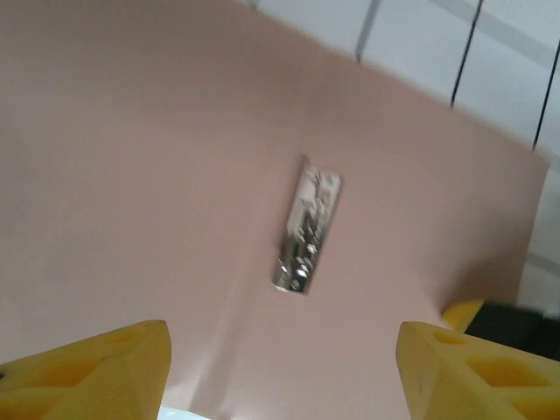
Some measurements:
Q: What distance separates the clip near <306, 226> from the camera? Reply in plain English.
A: The clip near <306, 226> sits about 27.6 centimeters away.
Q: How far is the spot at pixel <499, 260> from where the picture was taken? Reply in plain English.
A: It's 31.5 centimeters away.
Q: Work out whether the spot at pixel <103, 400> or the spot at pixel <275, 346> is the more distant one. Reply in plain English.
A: It would be the spot at pixel <275, 346>.
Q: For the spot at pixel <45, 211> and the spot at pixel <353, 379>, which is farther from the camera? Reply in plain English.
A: Probably the spot at pixel <353, 379>.
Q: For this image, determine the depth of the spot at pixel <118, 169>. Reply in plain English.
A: 24.8 centimeters or so.
